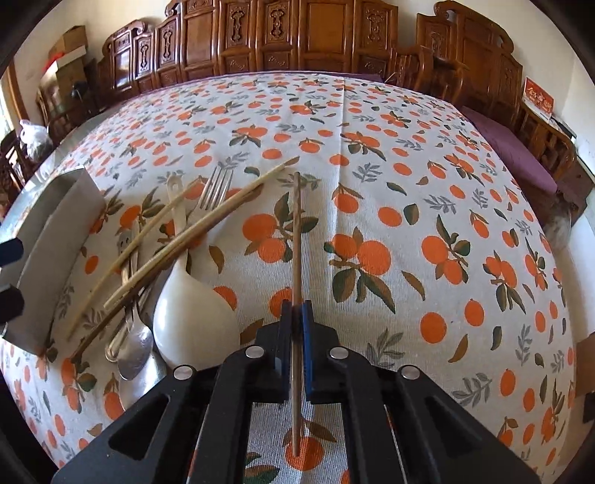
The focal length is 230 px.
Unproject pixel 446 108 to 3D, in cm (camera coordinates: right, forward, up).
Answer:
(34.7, 36.8, 32.9)

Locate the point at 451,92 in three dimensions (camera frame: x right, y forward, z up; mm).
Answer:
(516, 490, 528)

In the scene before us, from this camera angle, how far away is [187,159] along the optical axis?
9.05 inches

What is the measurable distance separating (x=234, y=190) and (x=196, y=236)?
0.058 metres

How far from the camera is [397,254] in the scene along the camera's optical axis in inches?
6.10

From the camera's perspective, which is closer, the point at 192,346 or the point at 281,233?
the point at 192,346

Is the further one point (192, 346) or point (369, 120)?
point (369, 120)

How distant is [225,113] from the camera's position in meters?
0.303

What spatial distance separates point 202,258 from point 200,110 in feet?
1.049

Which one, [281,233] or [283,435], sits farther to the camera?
[281,233]

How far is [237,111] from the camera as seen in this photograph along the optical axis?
304mm

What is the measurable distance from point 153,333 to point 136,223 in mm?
111

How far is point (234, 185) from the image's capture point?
0.197 metres

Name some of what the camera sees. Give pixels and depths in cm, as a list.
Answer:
- metal spoon [136,346]: 11.0 cm
- orange-print table [409,185]: 19.8 cm
- white ceramic spoon [193,317]: 10.8 cm
- dark chopstick [296,238]: 16.3 cm
- metal fork [215,190]: 19.6 cm

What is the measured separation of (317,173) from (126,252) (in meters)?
0.184

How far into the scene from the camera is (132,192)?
0.205 m

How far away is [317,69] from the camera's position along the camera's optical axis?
87.8 centimetres

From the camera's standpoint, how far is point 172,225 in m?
0.174
